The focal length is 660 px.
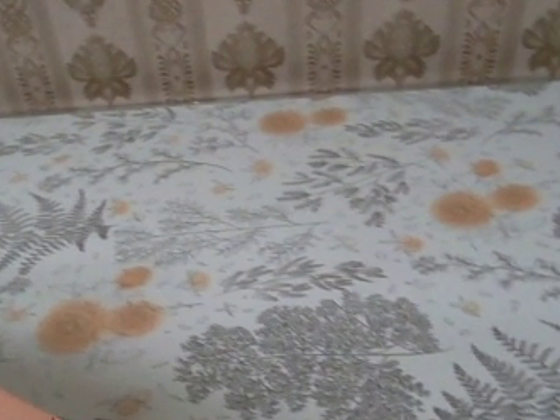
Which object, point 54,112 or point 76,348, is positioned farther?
point 54,112

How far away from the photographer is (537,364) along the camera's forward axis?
37.7cm

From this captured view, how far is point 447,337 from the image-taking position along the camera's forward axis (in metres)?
0.395

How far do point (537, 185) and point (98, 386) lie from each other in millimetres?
342

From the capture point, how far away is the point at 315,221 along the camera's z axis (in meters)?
0.484

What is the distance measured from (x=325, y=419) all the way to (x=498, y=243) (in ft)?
0.599

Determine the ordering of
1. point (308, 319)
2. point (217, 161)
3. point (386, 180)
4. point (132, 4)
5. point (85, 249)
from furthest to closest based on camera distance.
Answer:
point (132, 4)
point (217, 161)
point (386, 180)
point (85, 249)
point (308, 319)

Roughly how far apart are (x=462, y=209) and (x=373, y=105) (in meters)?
0.155

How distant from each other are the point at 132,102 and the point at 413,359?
0.407 m

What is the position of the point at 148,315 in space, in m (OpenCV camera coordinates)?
(-0.086, 0.068, 0.420)

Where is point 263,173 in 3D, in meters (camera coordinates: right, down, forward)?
(-0.014, -0.028, 0.533)

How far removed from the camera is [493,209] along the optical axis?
48.4 centimetres

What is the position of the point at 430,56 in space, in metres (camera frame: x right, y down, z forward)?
(0.138, -0.141, 0.639)

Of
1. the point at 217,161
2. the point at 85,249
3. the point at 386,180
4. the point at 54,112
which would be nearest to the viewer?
the point at 85,249

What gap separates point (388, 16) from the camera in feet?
2.013

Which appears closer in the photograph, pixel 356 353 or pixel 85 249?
pixel 356 353

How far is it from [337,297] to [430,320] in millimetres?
59

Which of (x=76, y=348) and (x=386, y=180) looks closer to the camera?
(x=76, y=348)

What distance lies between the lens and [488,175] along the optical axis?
0.514m

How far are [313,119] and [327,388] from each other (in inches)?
11.16

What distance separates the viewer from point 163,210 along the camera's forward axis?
1.651 ft

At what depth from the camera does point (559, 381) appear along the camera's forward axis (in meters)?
0.367

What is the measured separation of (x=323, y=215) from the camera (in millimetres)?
487
